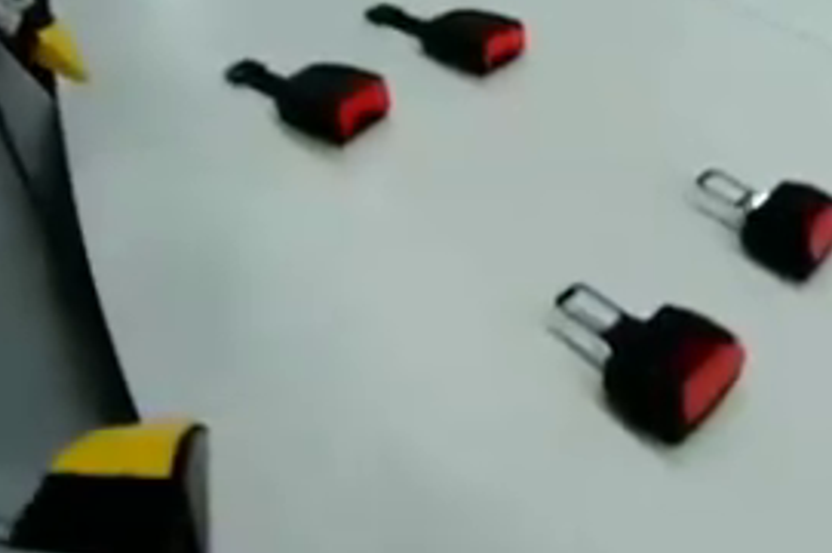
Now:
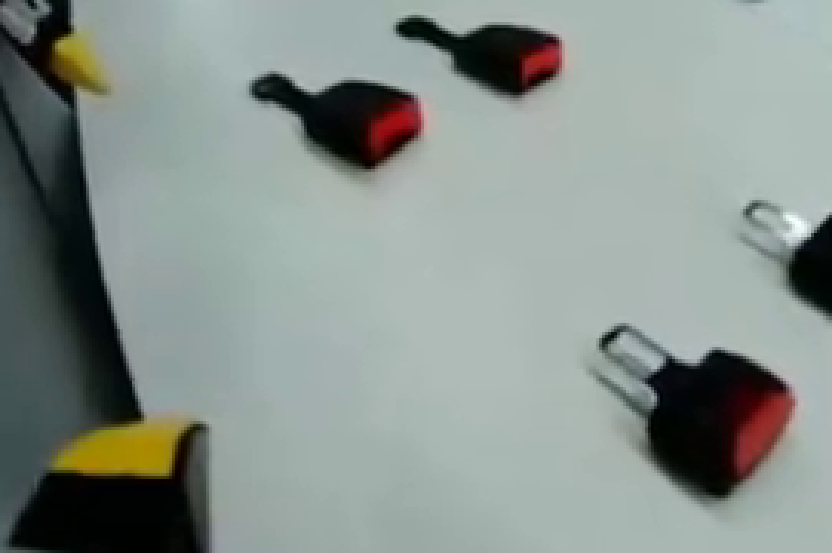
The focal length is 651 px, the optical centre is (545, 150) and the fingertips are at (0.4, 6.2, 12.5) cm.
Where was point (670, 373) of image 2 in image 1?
[624, 327]
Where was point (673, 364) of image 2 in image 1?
[627, 319]
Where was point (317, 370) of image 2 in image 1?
[293, 339]
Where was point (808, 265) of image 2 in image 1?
[760, 230]
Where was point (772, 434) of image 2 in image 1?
[722, 384]
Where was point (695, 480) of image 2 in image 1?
[649, 429]
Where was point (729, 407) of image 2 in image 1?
[679, 358]
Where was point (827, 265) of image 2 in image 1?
[777, 228]
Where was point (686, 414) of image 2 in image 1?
[638, 366]
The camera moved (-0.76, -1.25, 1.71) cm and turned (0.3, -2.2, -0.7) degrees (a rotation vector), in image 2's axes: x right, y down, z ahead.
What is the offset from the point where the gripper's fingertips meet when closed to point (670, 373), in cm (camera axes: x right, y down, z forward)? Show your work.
Match in image 1: (624, 327)
Lens distortion: too large to triangulate
Depth ≈ 25.7 cm
Right of the camera ≈ 5.2 cm
Down from the camera ≈ 9.3 cm
Offset = (right, down, depth) − fingertips = (5.2, 9.3, 25.7) − (0.4, 6.2, 12.5) = (4.8, 3.1, 13.2) cm
Between the fingers? no
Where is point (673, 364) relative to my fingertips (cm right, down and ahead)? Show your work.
Match in image 1: (627, 319)
Lens distortion: too large to triangulate
Depth ≈ 26.1 cm
Right of the camera ≈ 5.4 cm
Down from the camera ≈ 9.0 cm
Offset = (right, down, depth) − fingertips = (5.4, 9.0, 26.1) − (0.4, 6.2, 12.5) = (5.0, 2.8, 13.6) cm
Between the fingers? no
